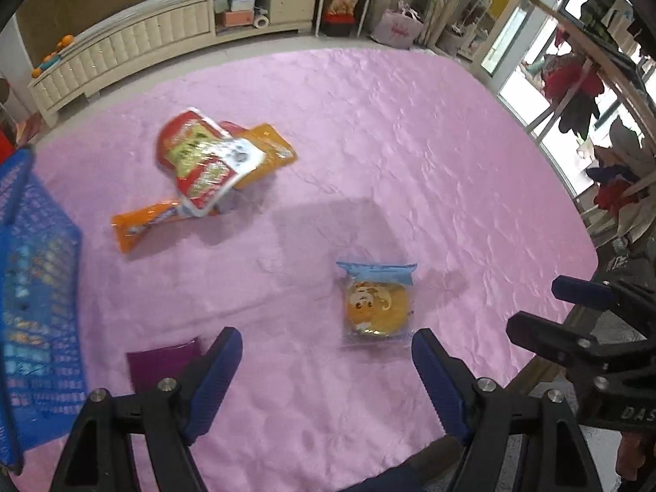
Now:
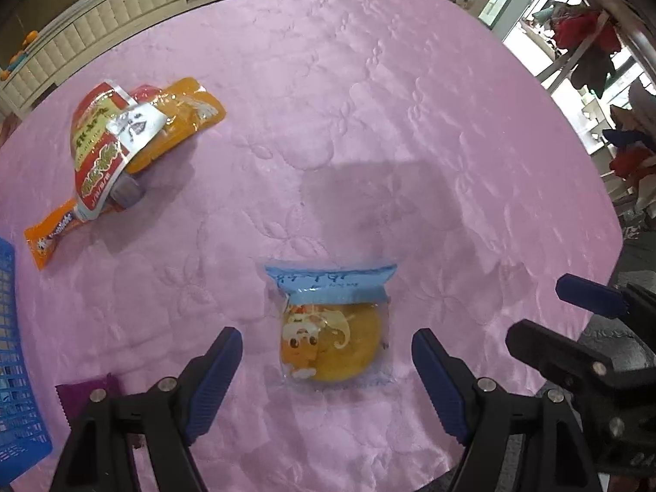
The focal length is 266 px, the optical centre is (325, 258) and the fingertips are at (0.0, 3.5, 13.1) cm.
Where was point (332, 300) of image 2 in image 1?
[382, 279]
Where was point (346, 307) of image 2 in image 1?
[389, 286]
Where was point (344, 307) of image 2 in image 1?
[388, 285]
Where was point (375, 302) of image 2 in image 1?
[405, 285]
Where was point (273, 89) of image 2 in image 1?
[328, 142]
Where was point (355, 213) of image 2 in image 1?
[389, 233]
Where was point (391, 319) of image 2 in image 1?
[414, 299]
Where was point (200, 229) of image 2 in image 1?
[284, 235]
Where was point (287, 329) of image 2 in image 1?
[354, 297]
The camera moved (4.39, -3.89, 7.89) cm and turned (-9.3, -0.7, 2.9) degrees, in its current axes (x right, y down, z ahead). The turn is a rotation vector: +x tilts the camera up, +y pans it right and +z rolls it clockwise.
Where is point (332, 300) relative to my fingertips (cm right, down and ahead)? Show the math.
In image 1: (382, 279)
Lens distortion: small
With the camera's turn undone = (382, 279) rotated by (9.3, 0.7, -2.9) degrees = (385, 233)
Parallax in y = 233 - 300 = -67 px
Pixels from centre = 233 - 258 = -25 px
Depth = (focal length * move down - pixels from centre * move ahead) / parallax = (266 * (-3.89) - (-25) * 7.89) / (-67) = (-1034.74 - (-197.25)) / (-67) = -837.49 / (-67) = 12.5 cm
Right of the camera = (x - centre x) * depth / focal length = (332 - 325) * 12.5 / 266 = 0.3 cm
Down from the camera = (y - centre y) * depth / focal length = (300 - 258) * 12.5 / 266 = 2.0 cm
Offset = (right, down, depth) - fingertips = (0.3, 2.0, 12.5) - (0.0, 3.5, 13.1) = (0.3, -1.5, -0.6) cm
Between the fingers? maybe
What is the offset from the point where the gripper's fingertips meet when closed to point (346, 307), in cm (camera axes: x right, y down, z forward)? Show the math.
In image 1: (389, 286)
Lens distortion: small
With the camera's turn undone = (389, 286) rotated by (9.3, 0.7, -2.9) degrees = (393, 239)
Parallax in y = 239 - 307 = -68 px
Pixels from centre = 239 - 258 = -19 px
Depth = (focal length * move down - pixels from centre * move ahead) / parallax = (266 * (-3.89) - (-19) * 7.89) / (-68) = (-1034.74 - (-149.91)) / (-68) = -884.83 / (-68) = 13.0 cm
Right of the camera = (x - centre x) * depth / focal length = (346 - 325) * 13.0 / 266 = 1.0 cm
Down from the camera = (y - centre y) * depth / focal length = (307 - 258) * 13.0 / 266 = 2.4 cm
Offset = (right, down, depth) - fingertips = (1.0, 2.4, 13.0) - (0.0, 3.5, 13.1) = (1.0, -1.1, -0.1) cm
Between the fingers? maybe
